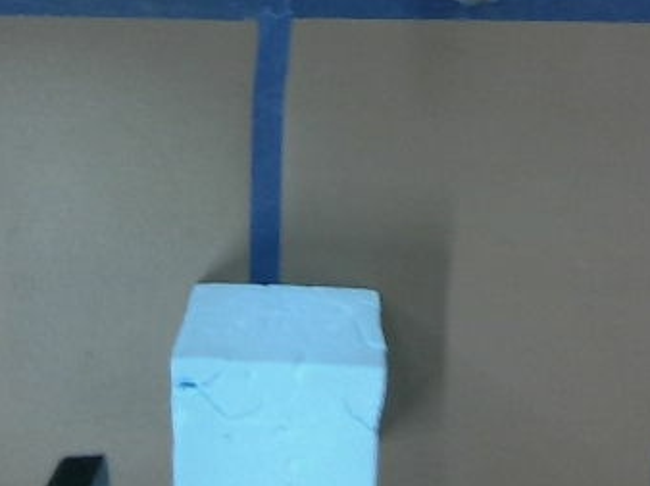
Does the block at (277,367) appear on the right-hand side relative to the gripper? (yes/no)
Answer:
no
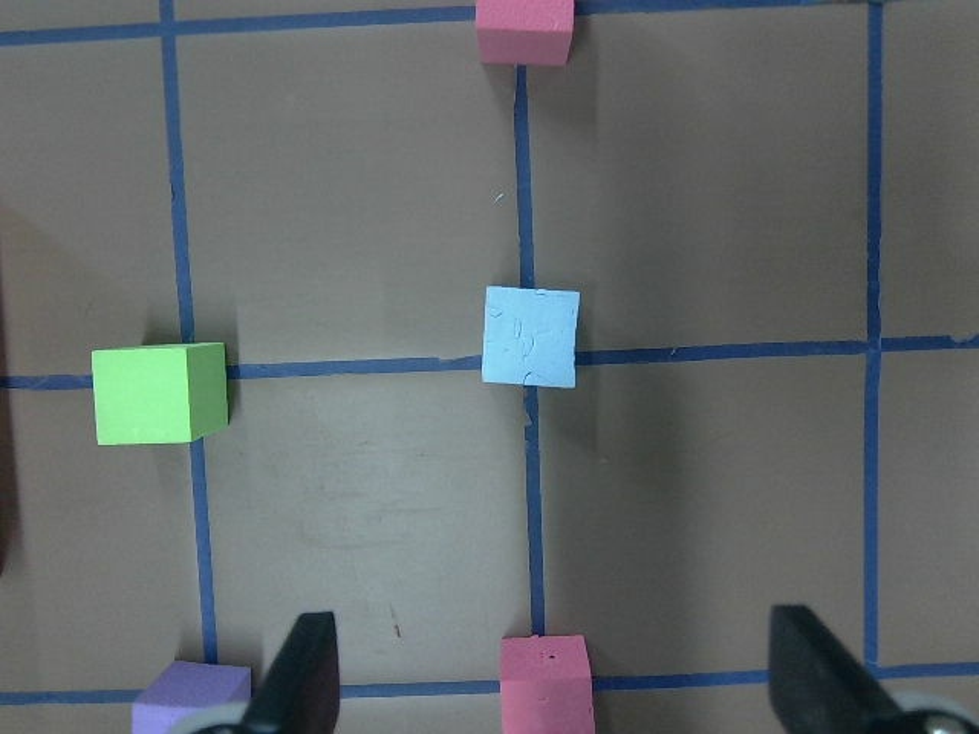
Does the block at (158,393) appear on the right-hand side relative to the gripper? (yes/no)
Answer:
no
